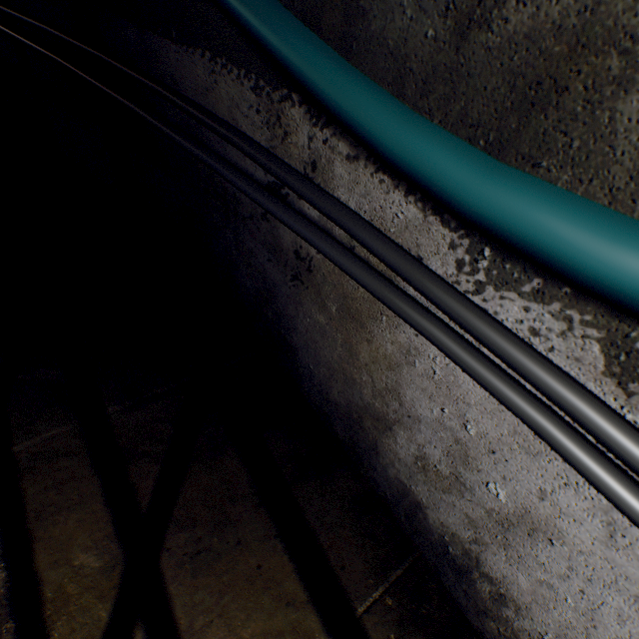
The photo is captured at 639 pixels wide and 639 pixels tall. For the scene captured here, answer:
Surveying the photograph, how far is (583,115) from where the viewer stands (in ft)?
1.80

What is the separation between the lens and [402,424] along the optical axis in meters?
1.23

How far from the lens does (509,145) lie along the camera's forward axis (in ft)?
2.13

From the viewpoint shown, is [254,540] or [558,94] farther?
[254,540]

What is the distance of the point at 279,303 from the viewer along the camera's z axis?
1.69 metres

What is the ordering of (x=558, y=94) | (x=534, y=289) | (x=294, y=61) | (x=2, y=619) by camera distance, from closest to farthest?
1. (x=558, y=94)
2. (x=534, y=289)
3. (x=294, y=61)
4. (x=2, y=619)

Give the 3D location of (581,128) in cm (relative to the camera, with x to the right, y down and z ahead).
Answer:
(46, -33, 56)

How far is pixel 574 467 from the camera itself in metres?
0.68

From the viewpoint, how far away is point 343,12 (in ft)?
2.72

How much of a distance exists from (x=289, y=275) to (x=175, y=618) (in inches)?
53.8

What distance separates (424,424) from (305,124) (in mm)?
1126

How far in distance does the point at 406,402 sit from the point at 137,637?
1.20 metres

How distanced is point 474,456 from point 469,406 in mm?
183

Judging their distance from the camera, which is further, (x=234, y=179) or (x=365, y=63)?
(x=234, y=179)

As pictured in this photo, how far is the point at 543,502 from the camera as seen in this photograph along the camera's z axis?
34.4 inches

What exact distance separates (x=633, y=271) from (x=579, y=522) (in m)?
0.72

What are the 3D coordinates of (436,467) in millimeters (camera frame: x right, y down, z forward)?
(427, 539, 1162)

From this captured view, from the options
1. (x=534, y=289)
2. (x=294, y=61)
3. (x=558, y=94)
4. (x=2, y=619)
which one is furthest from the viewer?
(x=2, y=619)

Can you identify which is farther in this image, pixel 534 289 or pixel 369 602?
pixel 369 602

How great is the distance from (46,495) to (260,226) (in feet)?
4.67

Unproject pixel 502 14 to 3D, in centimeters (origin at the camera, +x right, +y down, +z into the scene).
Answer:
(33, -56, 58)

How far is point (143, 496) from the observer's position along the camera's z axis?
4.40 feet

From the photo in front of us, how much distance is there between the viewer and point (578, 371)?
0.70 meters
